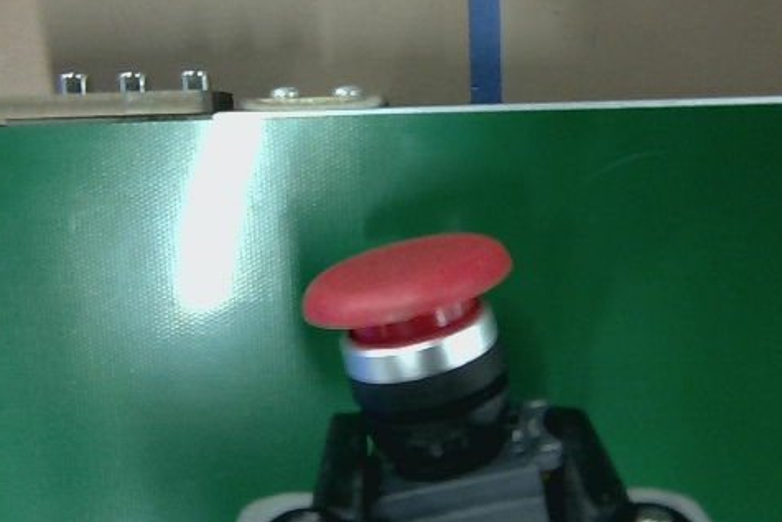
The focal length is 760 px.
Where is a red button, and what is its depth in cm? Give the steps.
Position in the image: (422, 277)
Endpoints: (303, 311), (510, 264)
Size in pixels = √((510 - 303)² + (311 - 264)²) = 212 px
Physical size ≈ 4.4 cm
Depth = focal length · physical size / size in pixels = 760 · 4.4 / 212 = 15.8 cm
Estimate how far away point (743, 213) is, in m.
0.181
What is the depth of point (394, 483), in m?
0.145
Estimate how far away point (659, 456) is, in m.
0.188
